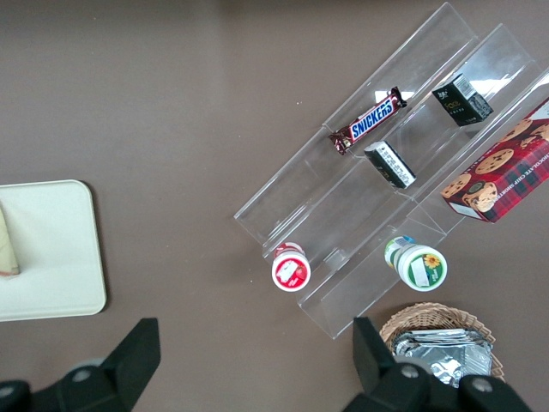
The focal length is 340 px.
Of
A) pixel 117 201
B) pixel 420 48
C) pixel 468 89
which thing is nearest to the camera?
pixel 468 89

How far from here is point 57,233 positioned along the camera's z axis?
637mm

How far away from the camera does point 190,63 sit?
23.67 inches

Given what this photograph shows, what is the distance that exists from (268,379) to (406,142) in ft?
1.686

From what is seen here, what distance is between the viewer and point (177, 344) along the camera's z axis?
655 mm

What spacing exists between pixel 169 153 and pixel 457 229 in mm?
542

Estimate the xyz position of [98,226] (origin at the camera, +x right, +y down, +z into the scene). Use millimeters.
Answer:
(-337, 42, 636)

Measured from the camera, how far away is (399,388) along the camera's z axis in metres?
0.092

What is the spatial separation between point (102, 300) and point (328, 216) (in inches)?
17.95

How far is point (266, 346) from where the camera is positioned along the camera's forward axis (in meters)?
0.652

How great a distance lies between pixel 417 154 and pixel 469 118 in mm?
140

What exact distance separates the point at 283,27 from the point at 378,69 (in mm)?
180

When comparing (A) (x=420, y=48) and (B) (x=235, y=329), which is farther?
(B) (x=235, y=329)

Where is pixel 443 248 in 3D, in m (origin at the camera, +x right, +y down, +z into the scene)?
(0.300, 0.083, 0.628)

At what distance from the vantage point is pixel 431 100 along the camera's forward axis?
58.0cm

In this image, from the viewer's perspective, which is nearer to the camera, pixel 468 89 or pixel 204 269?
pixel 468 89

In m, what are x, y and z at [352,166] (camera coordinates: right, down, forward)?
(0.130, -0.067, 0.613)

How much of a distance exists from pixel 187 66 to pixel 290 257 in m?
0.395

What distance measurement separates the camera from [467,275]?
0.632 metres

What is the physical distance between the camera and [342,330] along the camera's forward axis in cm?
56.6

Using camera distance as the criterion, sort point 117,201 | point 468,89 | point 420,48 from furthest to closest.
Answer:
point 117,201 > point 420,48 > point 468,89

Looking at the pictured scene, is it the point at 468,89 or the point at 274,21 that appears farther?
the point at 274,21

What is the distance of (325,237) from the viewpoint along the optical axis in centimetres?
62.9
